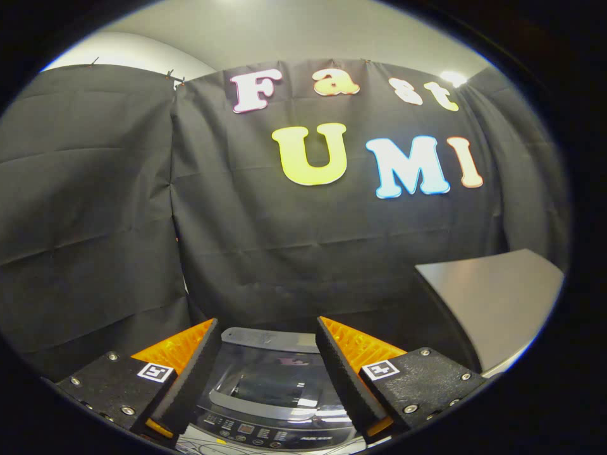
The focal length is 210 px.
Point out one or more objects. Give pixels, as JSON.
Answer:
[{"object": "dark glass lid", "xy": [266, 385]}, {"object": "grey flat tabletop", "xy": [494, 303]}]

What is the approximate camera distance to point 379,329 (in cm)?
86.7

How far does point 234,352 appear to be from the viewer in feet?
1.285

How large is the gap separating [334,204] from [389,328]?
74.8cm

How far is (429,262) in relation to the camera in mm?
812

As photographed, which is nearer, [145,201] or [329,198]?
[145,201]

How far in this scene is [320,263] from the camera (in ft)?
2.896

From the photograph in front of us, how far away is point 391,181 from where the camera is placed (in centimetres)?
82.9

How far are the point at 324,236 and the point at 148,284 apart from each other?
0.750m

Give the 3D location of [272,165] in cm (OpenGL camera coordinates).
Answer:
(-12.6, 31.2, -85.6)

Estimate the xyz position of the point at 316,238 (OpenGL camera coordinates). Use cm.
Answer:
(5.6, -5.3, -87.8)

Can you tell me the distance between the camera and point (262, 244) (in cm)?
86.4

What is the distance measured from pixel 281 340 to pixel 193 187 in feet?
2.458

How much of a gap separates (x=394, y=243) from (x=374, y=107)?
2.426 feet

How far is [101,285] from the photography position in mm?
404

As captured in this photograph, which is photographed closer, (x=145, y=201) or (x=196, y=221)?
(x=145, y=201)

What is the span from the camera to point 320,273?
884mm
